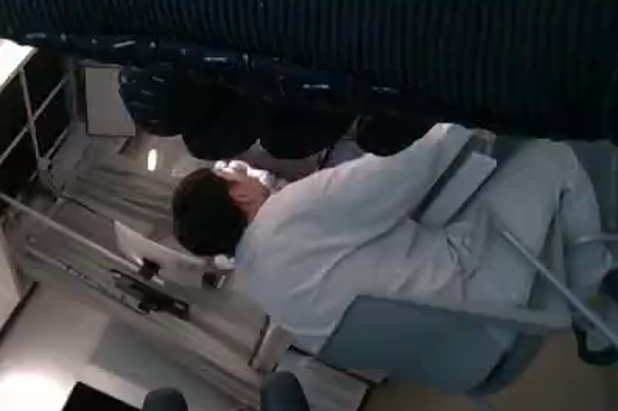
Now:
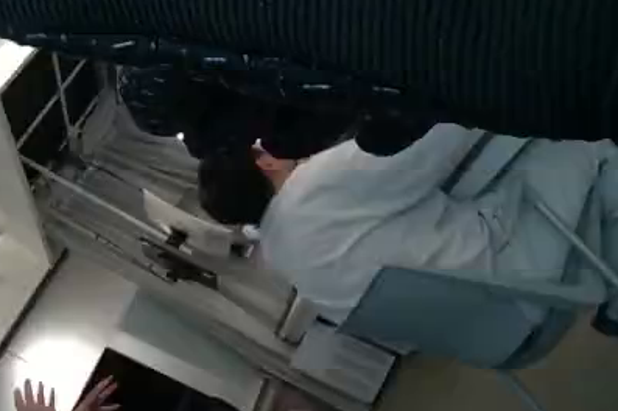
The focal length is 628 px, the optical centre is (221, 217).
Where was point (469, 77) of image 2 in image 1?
on the gripper
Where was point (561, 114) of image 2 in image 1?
on the gripper
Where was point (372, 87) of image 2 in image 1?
on the gripper
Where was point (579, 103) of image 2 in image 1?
on the gripper
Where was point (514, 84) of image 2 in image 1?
on the gripper
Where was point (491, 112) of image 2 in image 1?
on the gripper
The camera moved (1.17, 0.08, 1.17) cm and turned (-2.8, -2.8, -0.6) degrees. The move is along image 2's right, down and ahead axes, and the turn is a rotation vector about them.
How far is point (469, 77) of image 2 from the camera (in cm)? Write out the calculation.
Same point in image 1: it moves with the camera, so can't triangulate
Depth ≈ 6.8 cm
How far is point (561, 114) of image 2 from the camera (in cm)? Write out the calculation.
Same point in image 1: it moves with the camera, so can't triangulate
Depth ≈ 6.7 cm
